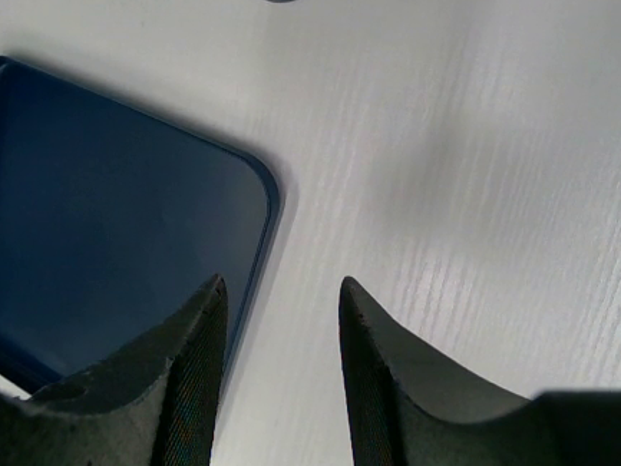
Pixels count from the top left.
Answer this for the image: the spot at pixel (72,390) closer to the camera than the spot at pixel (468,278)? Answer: Yes
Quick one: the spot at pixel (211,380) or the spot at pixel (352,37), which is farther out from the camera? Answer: spot at pixel (352,37)
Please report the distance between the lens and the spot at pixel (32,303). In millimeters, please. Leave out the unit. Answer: 323
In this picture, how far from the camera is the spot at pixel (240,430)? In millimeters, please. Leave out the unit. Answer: 286
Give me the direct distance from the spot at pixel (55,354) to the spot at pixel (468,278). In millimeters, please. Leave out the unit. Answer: 241
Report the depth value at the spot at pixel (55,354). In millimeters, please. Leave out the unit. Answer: 326
